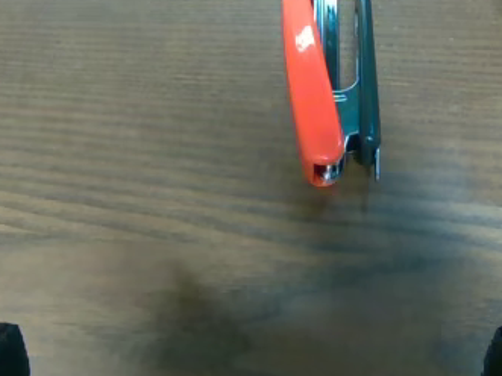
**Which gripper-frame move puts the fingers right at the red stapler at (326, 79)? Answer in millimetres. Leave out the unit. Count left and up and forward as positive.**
-30, 23, 117

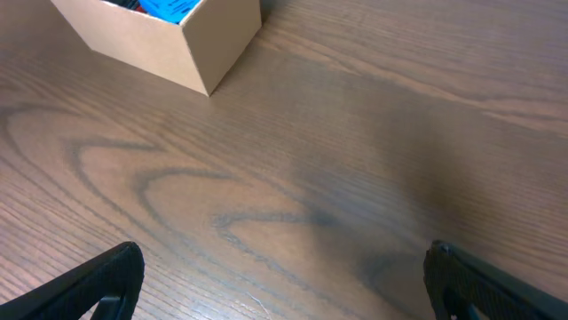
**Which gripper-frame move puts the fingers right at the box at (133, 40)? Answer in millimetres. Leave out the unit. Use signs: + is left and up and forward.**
162, 59, 261

